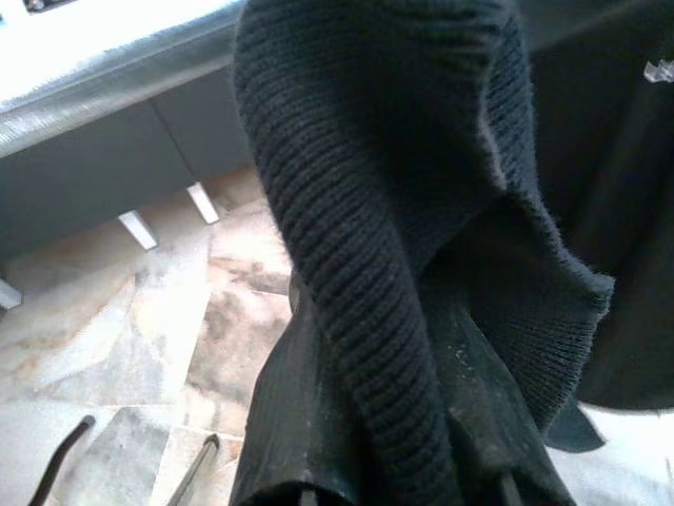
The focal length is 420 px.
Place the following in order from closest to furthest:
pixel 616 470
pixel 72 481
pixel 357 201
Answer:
pixel 357 201, pixel 616 470, pixel 72 481

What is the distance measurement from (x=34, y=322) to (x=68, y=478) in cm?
44.6

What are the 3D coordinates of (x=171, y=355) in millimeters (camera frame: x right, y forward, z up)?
(-369, 944, -227)

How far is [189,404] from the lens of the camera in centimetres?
86.7

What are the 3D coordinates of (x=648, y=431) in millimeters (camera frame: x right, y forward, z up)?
(523, 703, -297)

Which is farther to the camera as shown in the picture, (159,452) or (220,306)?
(220,306)

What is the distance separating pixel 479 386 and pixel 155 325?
3.455 ft

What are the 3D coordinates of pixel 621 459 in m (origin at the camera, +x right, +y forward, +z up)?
(0.468, 0.687, -0.335)

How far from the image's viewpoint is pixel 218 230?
1160 millimetres

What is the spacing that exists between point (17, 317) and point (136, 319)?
0.350 meters

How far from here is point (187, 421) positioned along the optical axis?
2.772 ft

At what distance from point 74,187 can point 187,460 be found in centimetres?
58.8

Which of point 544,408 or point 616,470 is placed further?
point 616,470

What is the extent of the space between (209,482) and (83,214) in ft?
2.003

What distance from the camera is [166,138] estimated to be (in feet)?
2.830

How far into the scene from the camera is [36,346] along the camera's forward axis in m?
1.025

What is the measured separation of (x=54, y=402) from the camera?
924 mm

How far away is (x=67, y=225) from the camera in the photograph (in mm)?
912

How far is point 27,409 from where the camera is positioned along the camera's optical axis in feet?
3.032

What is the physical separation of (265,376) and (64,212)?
3.286 ft

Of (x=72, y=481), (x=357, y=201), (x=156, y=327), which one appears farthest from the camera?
(x=156, y=327)

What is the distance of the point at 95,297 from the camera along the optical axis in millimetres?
1085

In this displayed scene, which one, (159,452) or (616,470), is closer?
(616,470)
